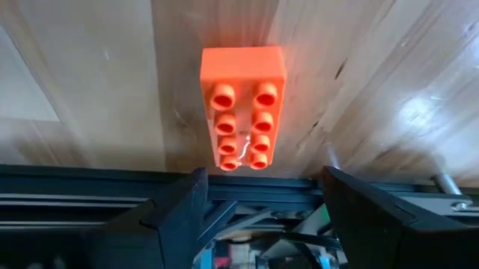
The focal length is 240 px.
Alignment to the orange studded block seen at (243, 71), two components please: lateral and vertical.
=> Left by 1.1 centimetres, up by 4.6 centimetres
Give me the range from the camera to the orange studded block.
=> Approximately 9.0 centimetres
